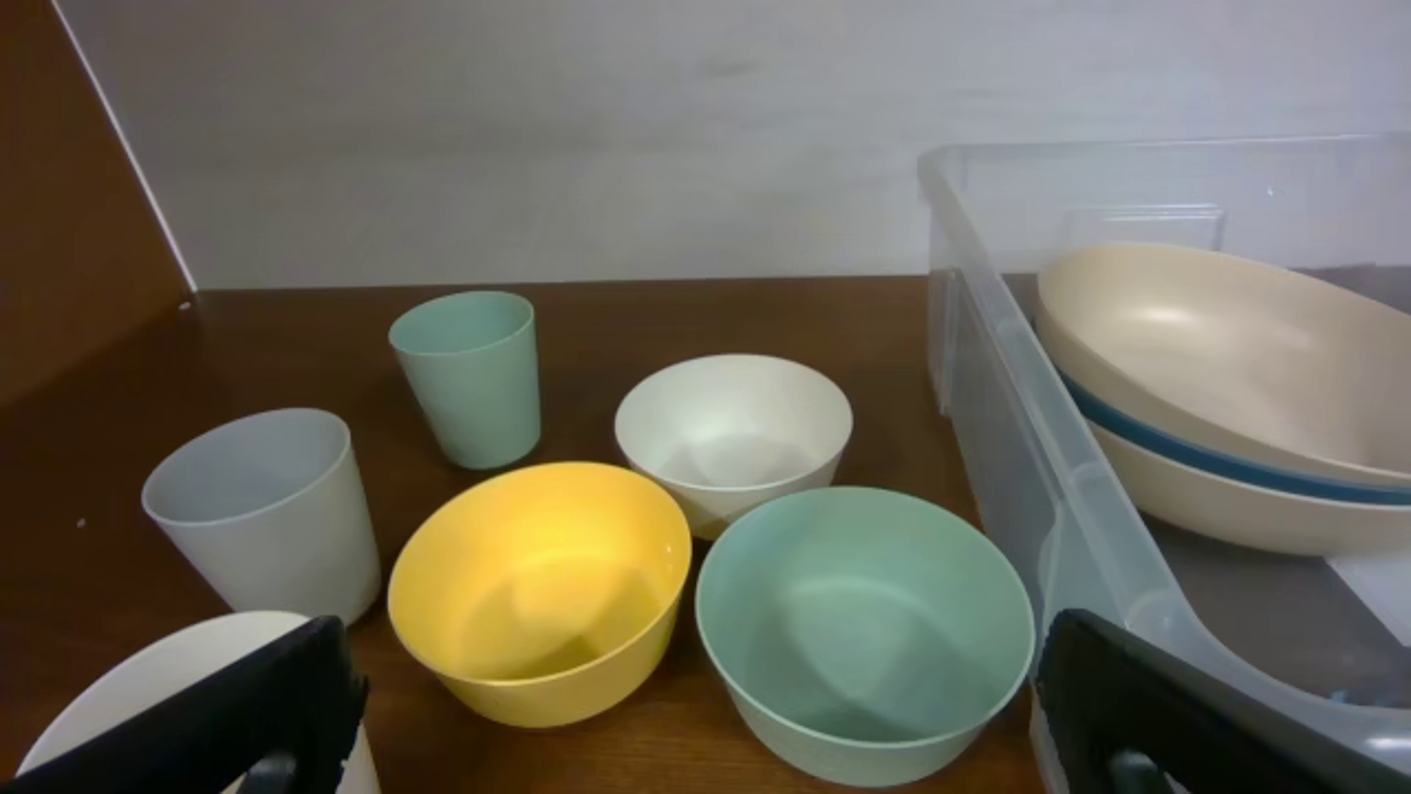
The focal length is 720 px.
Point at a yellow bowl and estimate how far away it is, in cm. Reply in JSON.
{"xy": [536, 585], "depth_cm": 31.0}
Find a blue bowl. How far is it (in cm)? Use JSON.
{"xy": [1286, 481], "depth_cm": 27.0}
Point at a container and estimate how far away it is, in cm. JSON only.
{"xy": [1290, 201], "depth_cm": 41.8}
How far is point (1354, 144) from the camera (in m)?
0.399
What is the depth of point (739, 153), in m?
0.571
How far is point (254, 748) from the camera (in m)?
0.074
